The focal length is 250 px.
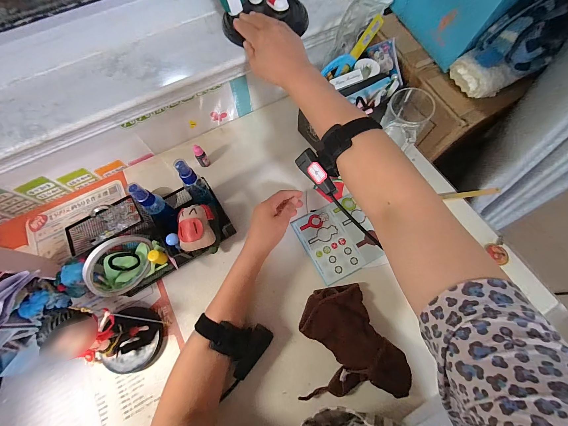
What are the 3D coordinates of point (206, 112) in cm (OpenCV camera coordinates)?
(-16.9, -21.8, 54.3)

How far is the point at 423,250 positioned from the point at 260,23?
38.0cm

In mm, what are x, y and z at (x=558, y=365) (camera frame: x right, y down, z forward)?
(171, 95, 155)

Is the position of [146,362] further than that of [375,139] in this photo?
Yes

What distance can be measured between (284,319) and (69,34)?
1.835ft

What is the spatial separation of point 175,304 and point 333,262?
267mm

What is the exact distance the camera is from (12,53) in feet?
1.22

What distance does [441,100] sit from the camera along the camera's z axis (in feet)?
1.35

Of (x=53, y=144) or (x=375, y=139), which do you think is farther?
(x=53, y=144)

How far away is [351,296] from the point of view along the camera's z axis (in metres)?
0.39

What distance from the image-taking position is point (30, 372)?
36.5cm

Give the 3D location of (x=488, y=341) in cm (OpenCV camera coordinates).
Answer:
(14.4, 9.1, 17.6)

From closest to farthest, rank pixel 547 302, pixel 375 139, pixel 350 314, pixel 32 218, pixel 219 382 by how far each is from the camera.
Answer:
1. pixel 375 139
2. pixel 219 382
3. pixel 350 314
4. pixel 547 302
5. pixel 32 218

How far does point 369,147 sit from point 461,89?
0.934ft

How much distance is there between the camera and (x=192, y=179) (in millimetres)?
389

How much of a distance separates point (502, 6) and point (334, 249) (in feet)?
1.32

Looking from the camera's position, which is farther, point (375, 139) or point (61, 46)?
point (61, 46)

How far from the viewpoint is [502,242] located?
430 mm

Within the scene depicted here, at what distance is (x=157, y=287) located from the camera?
0.42 meters

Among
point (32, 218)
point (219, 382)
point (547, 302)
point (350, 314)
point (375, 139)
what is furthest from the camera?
point (32, 218)

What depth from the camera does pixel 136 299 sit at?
1.344 feet

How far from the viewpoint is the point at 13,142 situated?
1.127 ft

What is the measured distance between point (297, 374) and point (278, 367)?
2.9 centimetres
